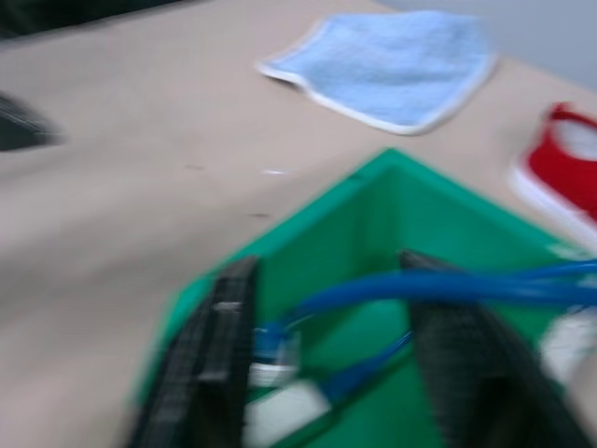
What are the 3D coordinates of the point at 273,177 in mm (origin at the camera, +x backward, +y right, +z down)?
(-308, -16, -39)

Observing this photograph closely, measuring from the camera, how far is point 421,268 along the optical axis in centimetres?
8.8

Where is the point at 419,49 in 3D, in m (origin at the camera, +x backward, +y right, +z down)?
(-0.405, 0.140, -0.193)

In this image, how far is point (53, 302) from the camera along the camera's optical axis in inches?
9.09

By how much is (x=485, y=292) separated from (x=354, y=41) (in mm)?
431

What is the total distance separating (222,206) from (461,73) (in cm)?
28.8

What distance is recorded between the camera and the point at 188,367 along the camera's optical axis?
64 mm

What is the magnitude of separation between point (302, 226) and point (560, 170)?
0.22 meters

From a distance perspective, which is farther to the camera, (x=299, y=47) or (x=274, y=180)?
(x=299, y=47)

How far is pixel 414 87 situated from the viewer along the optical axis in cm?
37.9

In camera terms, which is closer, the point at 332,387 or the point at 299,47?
the point at 332,387

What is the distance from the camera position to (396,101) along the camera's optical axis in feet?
1.22

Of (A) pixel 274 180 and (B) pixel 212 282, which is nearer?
(B) pixel 212 282

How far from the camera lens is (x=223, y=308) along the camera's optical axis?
7.4 cm

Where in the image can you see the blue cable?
(401, 285)

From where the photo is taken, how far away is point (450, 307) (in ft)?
0.24

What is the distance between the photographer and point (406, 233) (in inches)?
7.59
